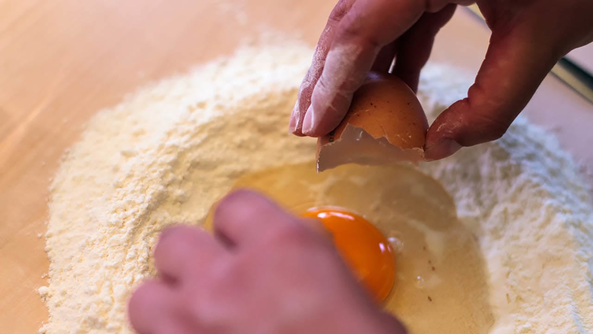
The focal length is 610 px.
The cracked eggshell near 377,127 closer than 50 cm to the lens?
yes
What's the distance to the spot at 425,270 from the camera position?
25 cm
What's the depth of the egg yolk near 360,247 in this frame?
25 cm
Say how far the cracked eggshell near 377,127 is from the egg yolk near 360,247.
6 cm
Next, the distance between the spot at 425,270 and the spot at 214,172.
10 cm
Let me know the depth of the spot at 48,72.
29 cm
